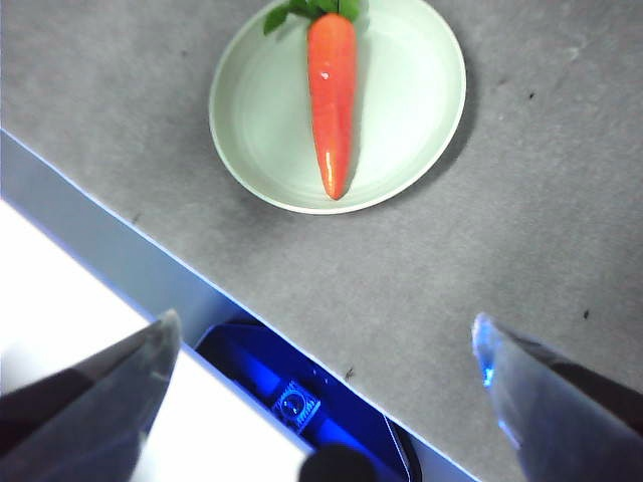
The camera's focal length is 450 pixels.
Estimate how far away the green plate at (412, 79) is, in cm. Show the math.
True size ≈ 19.6 cm
Edges: (210, 109), (463, 104)
Apparent size = √((463 - 210)² + (109 - 104)²) = 253 px
Depth = focal length · true size / apparent size = 450 · 19.6 / 253 = 34.9 cm
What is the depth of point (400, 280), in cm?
32.7
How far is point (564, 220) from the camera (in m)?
0.315
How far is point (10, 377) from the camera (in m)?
0.364
